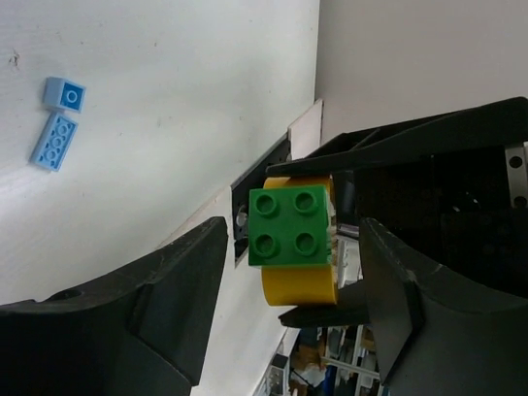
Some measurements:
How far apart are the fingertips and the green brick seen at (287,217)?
0.6 cm

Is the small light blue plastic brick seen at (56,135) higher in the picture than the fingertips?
yes

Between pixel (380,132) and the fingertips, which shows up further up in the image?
pixel (380,132)

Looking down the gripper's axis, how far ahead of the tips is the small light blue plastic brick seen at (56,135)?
7.8 cm

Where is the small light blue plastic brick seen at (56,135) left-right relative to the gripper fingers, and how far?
left 14.2 cm

